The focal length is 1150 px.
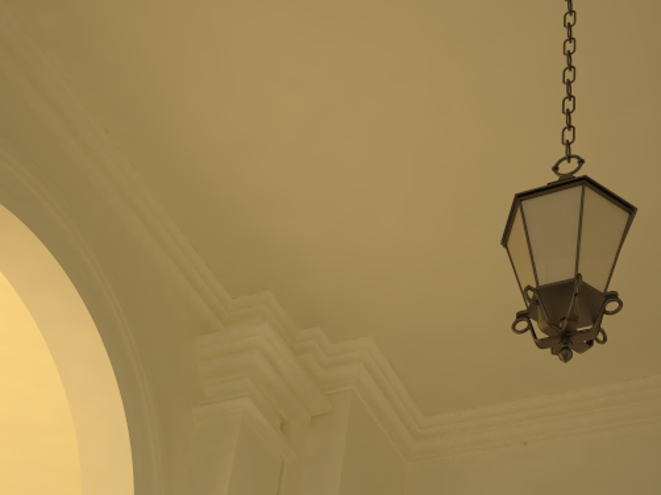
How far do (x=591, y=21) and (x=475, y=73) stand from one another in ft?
2.03

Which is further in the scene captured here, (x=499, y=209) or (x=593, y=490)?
(x=593, y=490)

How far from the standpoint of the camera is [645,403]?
26.4 feet

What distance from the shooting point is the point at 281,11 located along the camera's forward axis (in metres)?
6.31

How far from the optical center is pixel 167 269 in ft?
24.5

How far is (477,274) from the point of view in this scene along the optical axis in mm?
7536

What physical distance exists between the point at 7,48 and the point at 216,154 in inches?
52.6

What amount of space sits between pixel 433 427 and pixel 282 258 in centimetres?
195

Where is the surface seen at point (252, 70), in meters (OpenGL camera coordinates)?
(-0.44, 0.94, -6.58)

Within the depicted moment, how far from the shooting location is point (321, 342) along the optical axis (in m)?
8.08

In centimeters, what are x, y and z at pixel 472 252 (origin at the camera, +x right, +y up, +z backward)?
(87, -4, -740)

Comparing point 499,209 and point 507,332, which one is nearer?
point 499,209

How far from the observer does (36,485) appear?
10264 mm

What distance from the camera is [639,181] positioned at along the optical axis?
687cm

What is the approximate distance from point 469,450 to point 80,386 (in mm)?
3175

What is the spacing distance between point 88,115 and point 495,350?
3.15m

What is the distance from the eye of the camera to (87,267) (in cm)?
661

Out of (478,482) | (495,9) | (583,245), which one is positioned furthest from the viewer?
(478,482)

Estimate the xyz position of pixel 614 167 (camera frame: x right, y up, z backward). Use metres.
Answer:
(1.56, 0.41, -6.82)

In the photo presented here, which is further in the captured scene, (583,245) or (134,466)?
(134,466)

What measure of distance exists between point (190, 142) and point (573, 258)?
3.30 metres

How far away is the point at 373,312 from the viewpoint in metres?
7.90

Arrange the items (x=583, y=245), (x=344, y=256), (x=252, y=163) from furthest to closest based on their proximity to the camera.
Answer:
(x=344, y=256) → (x=252, y=163) → (x=583, y=245)
